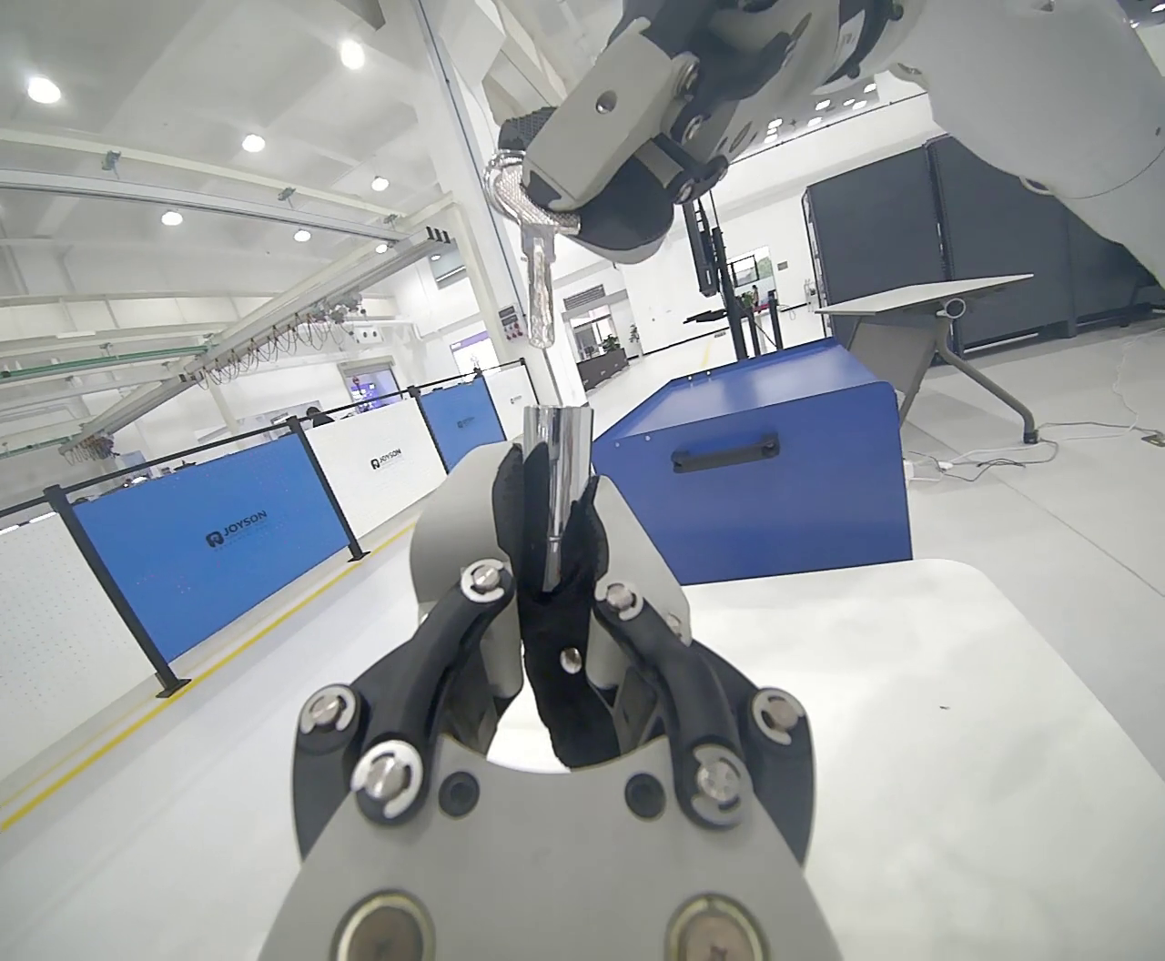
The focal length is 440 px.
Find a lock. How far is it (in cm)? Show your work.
Pixel: (559, 475)
Edges: (557, 406), (557, 581)
Span in the image = 581 - 406 = 175 px
Physical span ≈ 4.7 cm
Distance = focal length × physical span / span in the image = 440 × 4.7 / 175 = 11.8 cm
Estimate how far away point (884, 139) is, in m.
4.866
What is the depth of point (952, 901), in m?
0.216
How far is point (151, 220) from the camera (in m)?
3.910
